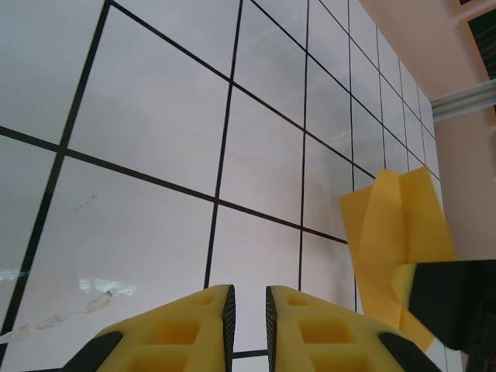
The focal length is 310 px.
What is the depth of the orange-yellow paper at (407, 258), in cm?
23.9
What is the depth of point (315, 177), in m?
0.311
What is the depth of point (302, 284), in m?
0.268
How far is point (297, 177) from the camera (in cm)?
28.9
